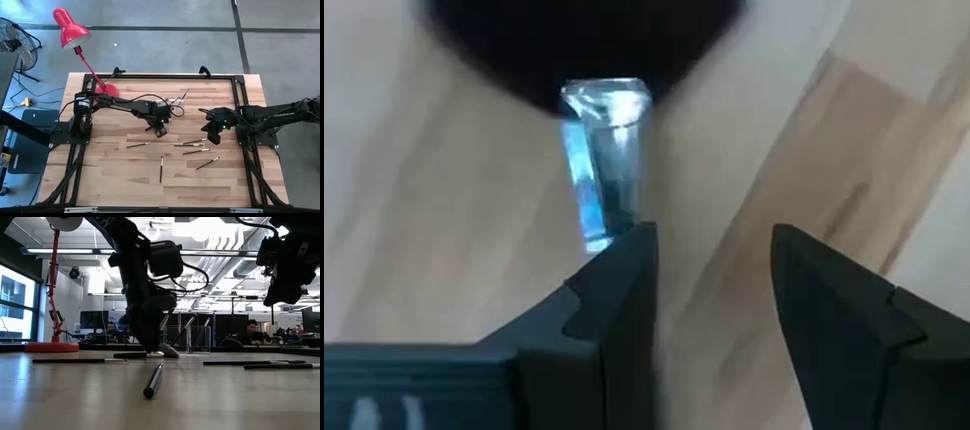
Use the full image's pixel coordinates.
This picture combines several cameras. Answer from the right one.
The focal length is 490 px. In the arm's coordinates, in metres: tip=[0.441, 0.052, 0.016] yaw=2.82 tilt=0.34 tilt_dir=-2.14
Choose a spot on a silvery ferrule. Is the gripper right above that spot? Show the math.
Silvery ferrule: pixel (603, 161)
Going straight down, the gripper lands at: (717, 244)
Error right in the picture ≈ -0.027 m
Error up in the picture ≈ 0.020 m
Picture right, in the arm's axes = (cos(yaw), sin(yaw)) = (cos(2.82), sin(2.82)) = (-0.949, 0.316)
Picture up, in the arm's axes = (-sin(yaw), cos(yaw)) = (-0.316, -0.949)
Move = error right × picture right + error up × picture up = -0.027 × (-0.949, 0.316) + 0.020 × (-0.316, -0.949) = (0.019, -0.028) m
New position = tip + move = (0.441, 0.052) + (0.019, -0.028) = (0.460, 0.024) m
Distance to move = √(0.019² + (-0.028)²) = 0.034 m
Lined up (within 0.02 m)? 0.034 ≥ 0.02, so no
